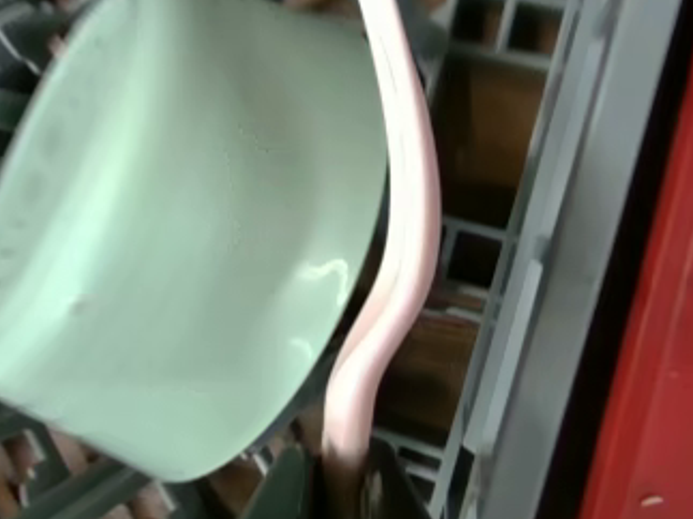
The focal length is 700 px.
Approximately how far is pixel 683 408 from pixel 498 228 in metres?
0.081

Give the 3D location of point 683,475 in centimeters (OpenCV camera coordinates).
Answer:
(10.6, 6.8, 22.1)

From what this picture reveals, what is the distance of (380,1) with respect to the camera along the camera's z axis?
11.0 centimetres

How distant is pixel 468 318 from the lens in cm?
22.4

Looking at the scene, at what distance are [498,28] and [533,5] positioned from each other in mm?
12

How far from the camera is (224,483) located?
24.4 cm

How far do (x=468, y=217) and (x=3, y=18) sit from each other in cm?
17.7

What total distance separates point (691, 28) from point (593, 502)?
5.97 inches

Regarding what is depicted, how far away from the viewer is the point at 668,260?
0.710ft

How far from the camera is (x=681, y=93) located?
8.36 inches

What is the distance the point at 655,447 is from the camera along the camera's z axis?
222 mm

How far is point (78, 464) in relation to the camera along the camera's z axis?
257mm

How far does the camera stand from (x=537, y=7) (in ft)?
0.698

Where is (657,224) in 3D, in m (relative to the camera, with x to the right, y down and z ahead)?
(0.097, -0.011, 0.216)

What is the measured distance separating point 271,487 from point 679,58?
193 millimetres

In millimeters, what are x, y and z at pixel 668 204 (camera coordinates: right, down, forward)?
(100, -17, 215)

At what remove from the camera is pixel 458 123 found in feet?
0.745

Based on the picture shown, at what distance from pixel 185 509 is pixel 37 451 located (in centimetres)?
6.4
